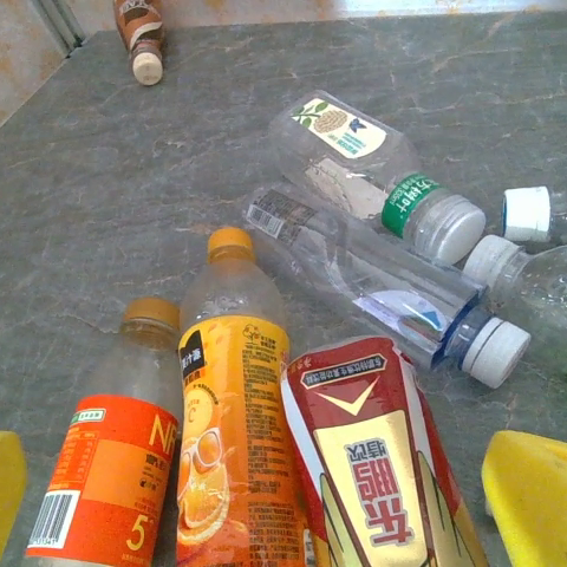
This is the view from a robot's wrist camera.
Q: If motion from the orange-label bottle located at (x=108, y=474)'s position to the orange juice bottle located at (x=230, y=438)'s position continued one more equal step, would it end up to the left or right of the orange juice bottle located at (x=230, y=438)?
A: right
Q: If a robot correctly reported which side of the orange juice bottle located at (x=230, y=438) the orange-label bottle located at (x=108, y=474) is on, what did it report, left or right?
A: left
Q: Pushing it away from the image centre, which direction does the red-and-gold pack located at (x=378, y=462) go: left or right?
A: right
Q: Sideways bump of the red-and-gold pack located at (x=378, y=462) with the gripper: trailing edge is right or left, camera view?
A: left
